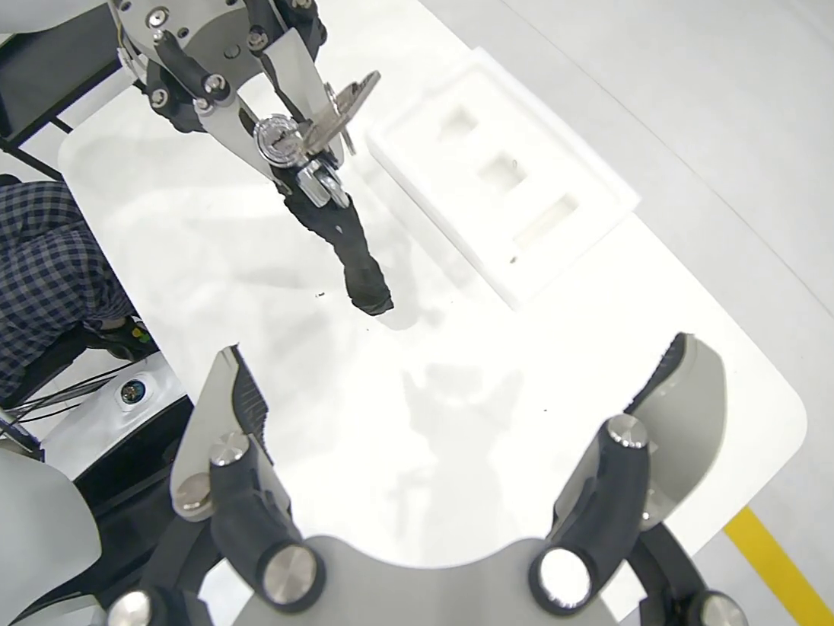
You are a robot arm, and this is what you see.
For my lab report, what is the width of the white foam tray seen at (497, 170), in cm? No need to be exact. 21 cm.
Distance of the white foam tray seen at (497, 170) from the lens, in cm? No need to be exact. 46 cm.
